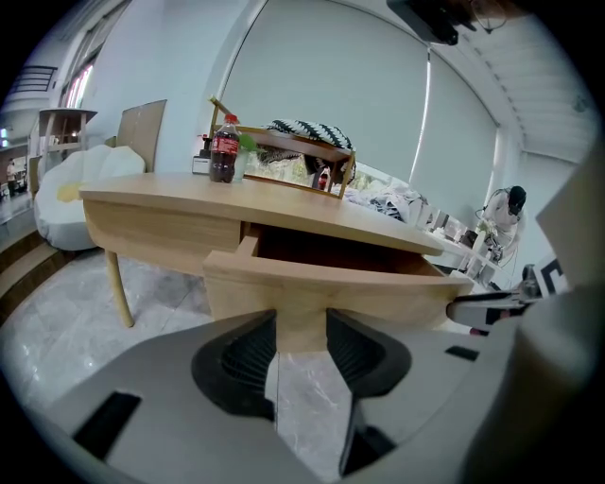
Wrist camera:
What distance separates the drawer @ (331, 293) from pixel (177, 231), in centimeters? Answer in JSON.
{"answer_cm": 21.4}

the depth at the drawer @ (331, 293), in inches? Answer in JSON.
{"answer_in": 3.9}

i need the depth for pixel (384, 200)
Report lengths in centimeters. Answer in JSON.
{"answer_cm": 112.9}

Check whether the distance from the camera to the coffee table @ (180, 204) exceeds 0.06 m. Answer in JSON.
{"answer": true}

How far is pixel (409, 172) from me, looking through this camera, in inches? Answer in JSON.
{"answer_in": 41.7}

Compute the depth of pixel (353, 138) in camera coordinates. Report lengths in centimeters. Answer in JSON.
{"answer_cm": 94.0}

